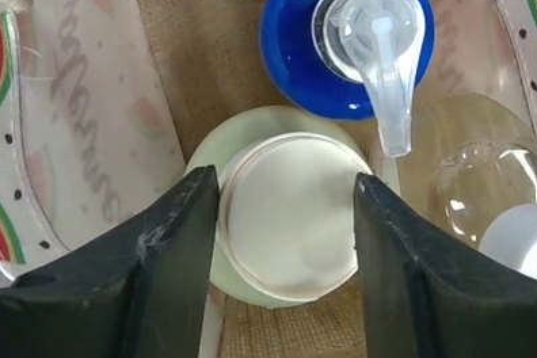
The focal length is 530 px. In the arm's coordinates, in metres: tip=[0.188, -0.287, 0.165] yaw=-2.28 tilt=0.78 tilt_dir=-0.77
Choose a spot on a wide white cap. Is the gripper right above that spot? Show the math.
Wide white cap: pixel (286, 214)
Going straight down, the gripper lands at: (284, 183)
Error right in the picture ≈ 0.001 m
Error up in the picture ≈ -0.009 m
Picture right, in the arm's axes = (cos(yaw), sin(yaw)) = (cos(-2.28), sin(-2.28)) = (-0.651, -0.759)
Picture up, in the arm's axes = (-sin(yaw), cos(yaw)) = (0.759, -0.651)
Move = error right · picture right + error up · picture up = 0.001 · (-0.651, -0.759) + (-0.009) · (0.759, -0.651) = (-0.007, 0.005) m
New position = tip + move = (0.188, -0.287) + (-0.007, 0.005) = (0.181, -0.282) m
Distance to move = √((-0.007)² + 0.005²) = 0.009 m
Lined up (within 0.02 m)? 0.009 < 0.02, so yes
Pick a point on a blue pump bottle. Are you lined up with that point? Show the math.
Blue pump bottle: pixel (347, 19)
Going straight down, the gripper lands at: (284, 183)
Error right in the picture ≈ 0.013 m
Error up in the picture ≈ 0.044 m
Picture right, in the arm's axes = (cos(yaw), sin(yaw)) = (cos(-2.28), sin(-2.28)) = (-0.651, -0.759)
Picture up, in the arm's axes = (-sin(yaw), cos(yaw)) = (0.759, -0.651)
Move = error right · picture right + error up · picture up = 0.013 · (-0.651, -0.759) + 0.044 · (0.759, -0.651) = (0.025, -0.039) m
New position = tip + move = (0.188, -0.287) + (0.025, -0.039) = (0.213, -0.326) m
Distance to move = √(0.025² + (-0.039)²) = 0.046 m
Lined up (within 0.02 m)? 0.046 ≥ 0.02, so no
